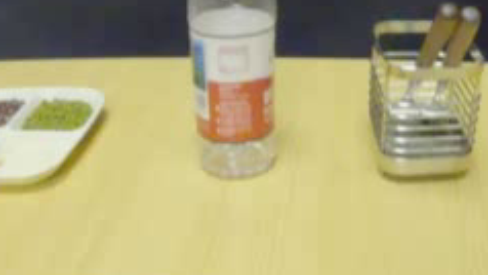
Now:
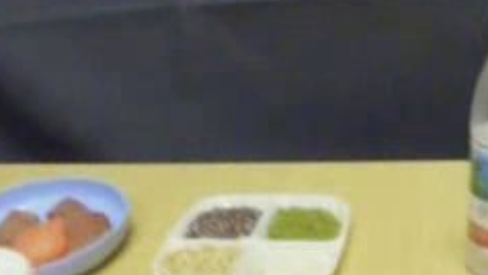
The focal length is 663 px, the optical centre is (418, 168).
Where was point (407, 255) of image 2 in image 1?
[147, 148]
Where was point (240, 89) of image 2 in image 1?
out of view
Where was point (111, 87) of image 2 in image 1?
out of view
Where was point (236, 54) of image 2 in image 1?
out of view
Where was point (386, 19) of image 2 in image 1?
out of view
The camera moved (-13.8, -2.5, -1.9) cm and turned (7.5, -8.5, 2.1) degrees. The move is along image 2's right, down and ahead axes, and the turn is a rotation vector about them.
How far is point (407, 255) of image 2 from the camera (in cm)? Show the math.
Same point in image 1: (147, 148)
Lens distortion: too large to triangulate
Depth ≈ 55.9 cm
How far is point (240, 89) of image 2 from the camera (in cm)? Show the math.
Same point in image 1: out of view, so can't triangulate
Depth ≈ 82.2 cm
